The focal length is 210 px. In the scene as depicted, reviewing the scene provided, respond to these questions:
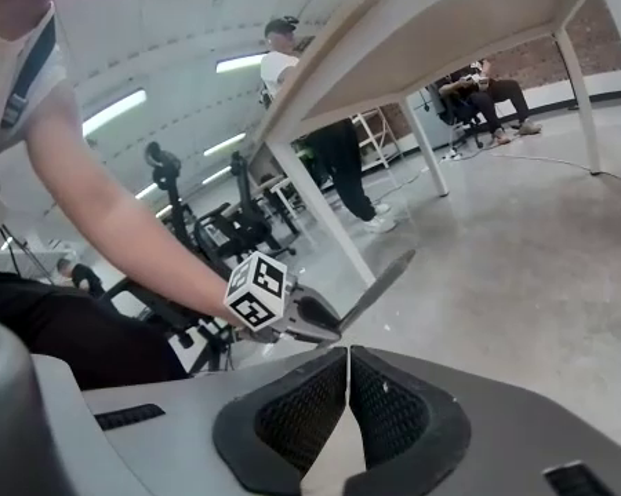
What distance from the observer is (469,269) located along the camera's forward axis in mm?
604

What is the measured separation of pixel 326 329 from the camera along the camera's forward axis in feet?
1.099

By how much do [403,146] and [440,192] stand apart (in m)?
2.298

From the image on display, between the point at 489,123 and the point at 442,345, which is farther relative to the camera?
the point at 489,123

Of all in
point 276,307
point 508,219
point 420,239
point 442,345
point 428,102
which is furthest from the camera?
point 428,102

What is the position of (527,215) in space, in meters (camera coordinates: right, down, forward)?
(0.885, -0.139, 0.581)

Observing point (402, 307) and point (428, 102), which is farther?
point (428, 102)

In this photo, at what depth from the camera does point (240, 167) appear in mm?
1587

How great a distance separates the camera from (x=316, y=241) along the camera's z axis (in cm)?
186.3

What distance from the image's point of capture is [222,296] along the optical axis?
0.315 meters

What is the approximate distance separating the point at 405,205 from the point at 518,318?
1170mm

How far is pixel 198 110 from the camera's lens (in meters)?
3.106

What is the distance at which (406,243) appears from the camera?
999 mm

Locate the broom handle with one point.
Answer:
(377, 285)

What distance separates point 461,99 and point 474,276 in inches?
78.59

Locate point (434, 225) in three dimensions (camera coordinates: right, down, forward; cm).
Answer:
(65.0, -12.4, 98.2)

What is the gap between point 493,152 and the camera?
127.7cm

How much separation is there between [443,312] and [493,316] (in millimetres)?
151
